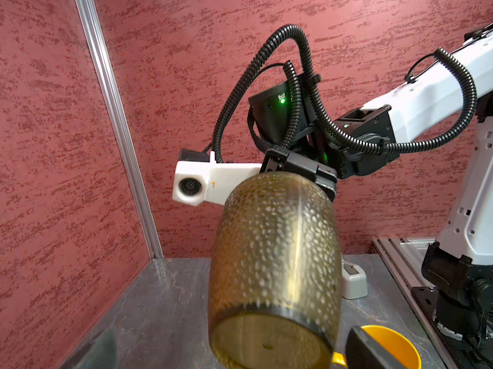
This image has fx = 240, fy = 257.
Determine the displacement, expressed in the gripper frame, that brings the fingertips to the amber tumbler. I need it in mm. 17 to the right; 23 up; 8 forward
